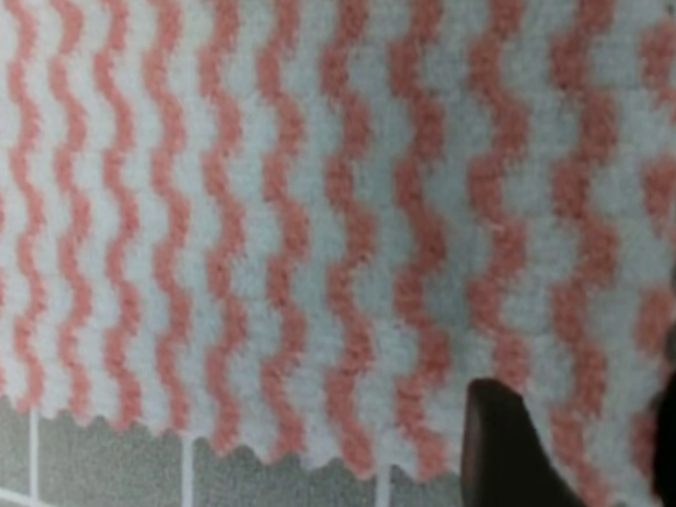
1. How far from the camera would you say pixel x=361, y=435 is in inches? Leave out the unit.
5.9
2. What's farther from the viewpoint: pixel x=606, y=276 or pixel x=180, y=439?
pixel x=180, y=439
3. how much farther is pixel x=21, y=250 compared to pixel x=661, y=274
[inches] Leave out the unit.
2.0
4. depth from camera for the towel located at x=302, y=216
[inches] Leave out the unit.
5.9
5. how about pixel x=416, y=205, is it farther than 3 inches from the camera
Reply YES or NO.
YES.
6. Compute the depth of pixel x=330, y=135 in camera coordinates. [inches] Leave out the unit.
5.9
7. Please estimate how far pixel x=330, y=135 lies from the towel located at x=302, y=216. [inches] Leave out the unit.
0.7
